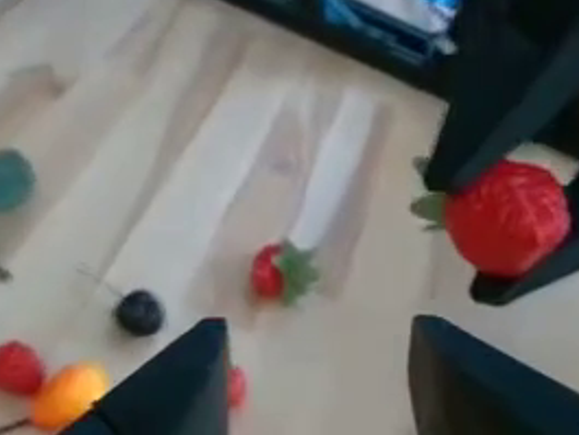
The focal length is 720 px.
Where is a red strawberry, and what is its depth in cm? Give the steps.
Location: (505, 219)
Edges: (453, 244), (565, 194)
Apparent size = √((565 - 453)² + (244 - 194)²) = 123 px
True size ≈ 3.2 cm
Distance = focal length · true size / apparent size = 720 · 3.2 / 123 = 18.7 cm
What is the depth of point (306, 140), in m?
0.530
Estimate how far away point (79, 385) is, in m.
0.312
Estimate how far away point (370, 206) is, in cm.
50.1
